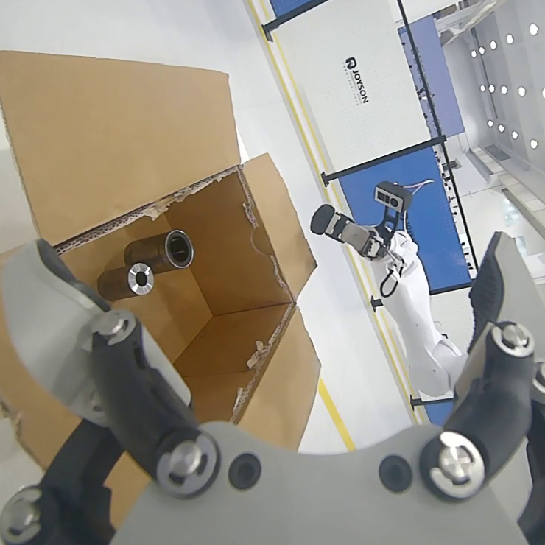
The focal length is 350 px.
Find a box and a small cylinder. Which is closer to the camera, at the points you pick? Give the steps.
Box: at (122, 151), depth ≈ 27.7 cm
Small cylinder: at (164, 250), depth ≈ 43.1 cm
Comparison: 27.7 < 43.1
Closer: box
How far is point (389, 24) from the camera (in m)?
2.690
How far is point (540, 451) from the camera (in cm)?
7.7
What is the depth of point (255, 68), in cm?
266.3
